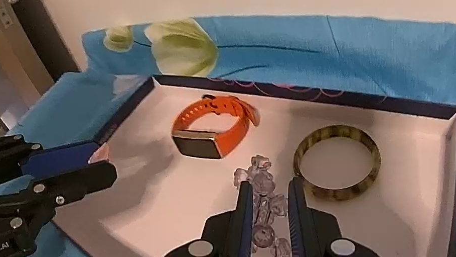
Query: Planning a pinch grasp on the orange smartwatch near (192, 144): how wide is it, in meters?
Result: The orange smartwatch near (192, 144): about 0.067 meters.
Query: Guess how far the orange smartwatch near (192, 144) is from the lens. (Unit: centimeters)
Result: It's 24.2 centimeters away.
